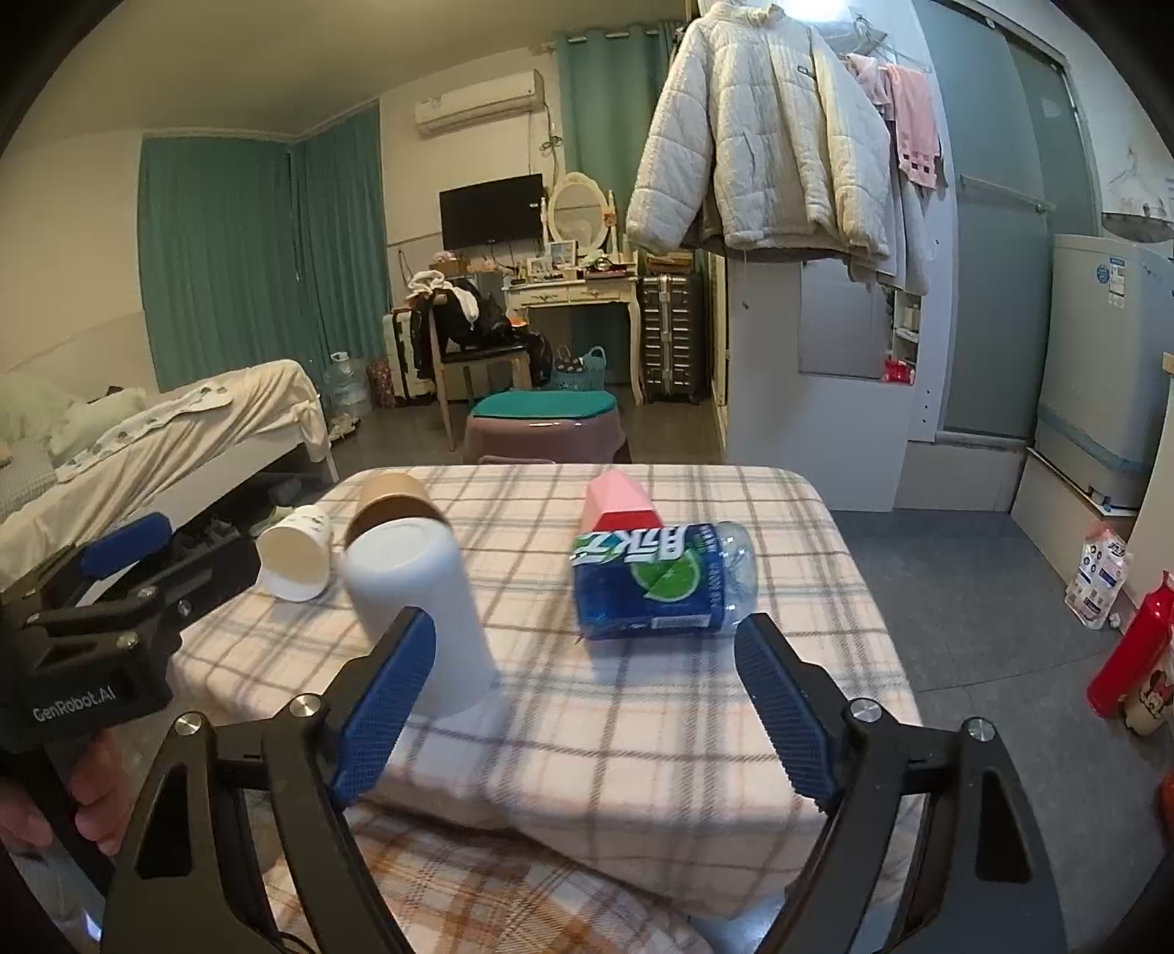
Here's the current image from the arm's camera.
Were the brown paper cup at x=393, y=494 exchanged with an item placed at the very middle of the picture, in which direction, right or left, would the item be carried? Left
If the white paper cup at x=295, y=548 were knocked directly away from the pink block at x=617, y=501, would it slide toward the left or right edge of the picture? Left
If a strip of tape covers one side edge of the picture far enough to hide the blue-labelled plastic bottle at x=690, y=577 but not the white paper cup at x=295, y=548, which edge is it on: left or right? Right
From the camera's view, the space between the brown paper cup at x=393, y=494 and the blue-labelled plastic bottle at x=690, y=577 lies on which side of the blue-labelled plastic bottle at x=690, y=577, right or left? Left
